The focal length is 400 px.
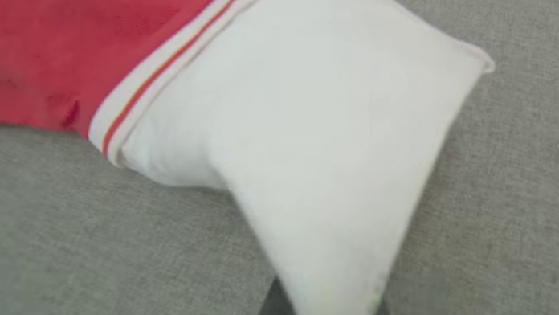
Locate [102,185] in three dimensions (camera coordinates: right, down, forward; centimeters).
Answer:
(-7.0, 1.1, 16.7)

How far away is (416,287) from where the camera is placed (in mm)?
122

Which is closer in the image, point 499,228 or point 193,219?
point 499,228

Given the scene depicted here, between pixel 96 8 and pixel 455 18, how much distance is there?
0.157 m

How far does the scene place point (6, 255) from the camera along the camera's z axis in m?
0.161

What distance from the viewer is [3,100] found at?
0.581 ft

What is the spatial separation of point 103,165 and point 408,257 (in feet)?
0.415

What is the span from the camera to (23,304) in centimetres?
14.9

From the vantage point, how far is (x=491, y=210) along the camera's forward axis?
0.131 m

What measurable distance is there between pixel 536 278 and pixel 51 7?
0.609 ft

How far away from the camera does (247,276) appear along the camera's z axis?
0.444 feet

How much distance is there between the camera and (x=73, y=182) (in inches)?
6.75

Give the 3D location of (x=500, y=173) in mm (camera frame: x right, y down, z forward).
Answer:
(81, 6, 138)

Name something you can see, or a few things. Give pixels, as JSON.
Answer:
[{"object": "white cloth", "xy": [316, 146]}]

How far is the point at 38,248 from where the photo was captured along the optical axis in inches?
6.25

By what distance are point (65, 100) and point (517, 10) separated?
0.681 ft

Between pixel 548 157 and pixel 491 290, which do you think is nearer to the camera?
pixel 491 290
